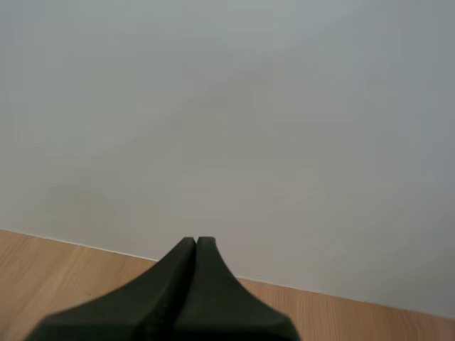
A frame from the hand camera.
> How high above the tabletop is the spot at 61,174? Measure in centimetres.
about 14.0 cm
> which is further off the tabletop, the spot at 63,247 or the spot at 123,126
the spot at 123,126
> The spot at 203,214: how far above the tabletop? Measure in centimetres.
about 11.8 cm
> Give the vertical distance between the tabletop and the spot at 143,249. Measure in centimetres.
about 2.0 cm
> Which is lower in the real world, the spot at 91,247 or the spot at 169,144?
the spot at 91,247
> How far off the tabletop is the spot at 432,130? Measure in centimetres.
about 27.7 cm
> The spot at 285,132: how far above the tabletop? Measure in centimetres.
about 25.0 cm
